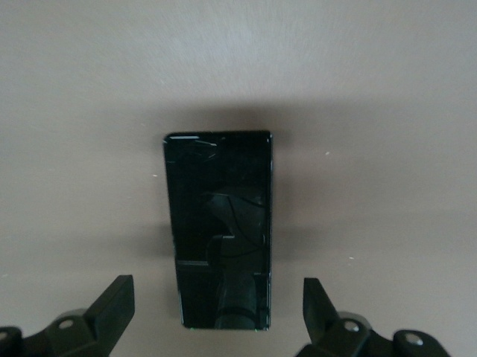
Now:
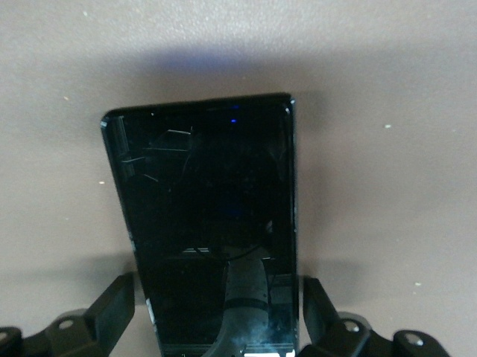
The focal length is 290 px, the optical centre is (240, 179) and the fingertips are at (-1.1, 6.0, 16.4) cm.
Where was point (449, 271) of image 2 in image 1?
[371, 250]
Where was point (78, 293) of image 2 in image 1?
[122, 255]
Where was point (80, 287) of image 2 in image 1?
[125, 250]
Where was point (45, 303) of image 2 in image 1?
[93, 263]
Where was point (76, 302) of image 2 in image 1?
[115, 265]
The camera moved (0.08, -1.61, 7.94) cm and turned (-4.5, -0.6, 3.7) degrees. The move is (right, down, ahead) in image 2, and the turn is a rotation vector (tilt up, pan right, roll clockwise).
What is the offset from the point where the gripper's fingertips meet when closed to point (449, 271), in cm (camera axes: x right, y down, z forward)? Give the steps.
Match in image 1: (371, 250)
Lens distortion: small
Without the rotation = (371, 250) rotated by (4.5, 0.6, -3.7) degrees = (376, 218)
Parallax in x = 376 − 449 = -73 px
Pixels from centre = 376 − 240 = 136 px
Depth = (focal length × move right − pixels from centre × move ahead) ÷ parallax = (290 × 0.08 − 136 × 7.94) ÷ (-73) = (23.2 − 1079.84) ÷ (-73) = -1056.64 ÷ (-73) = 14.5 cm
Right of the camera ≈ 10.6 cm
Down from the camera ≈ 4.7 cm
From the fingertips = (right, down, depth) − fingertips = (10.6, 4.7, 14.5) − (-1.1, 6.0, 16.4) = (11.7, -1.3, -1.9) cm
Between the fingers? no
